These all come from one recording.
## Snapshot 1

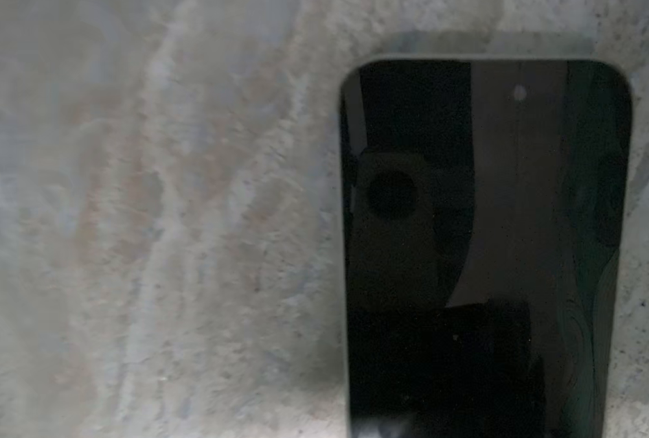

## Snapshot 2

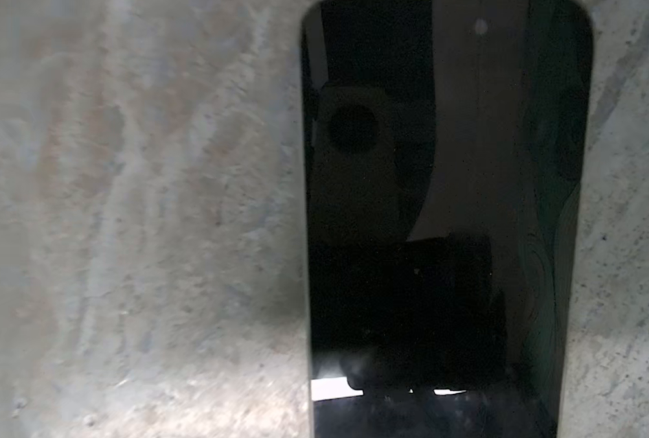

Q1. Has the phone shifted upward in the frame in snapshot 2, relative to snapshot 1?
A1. Yes.

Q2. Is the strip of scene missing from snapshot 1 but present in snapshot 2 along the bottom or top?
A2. Bottom.

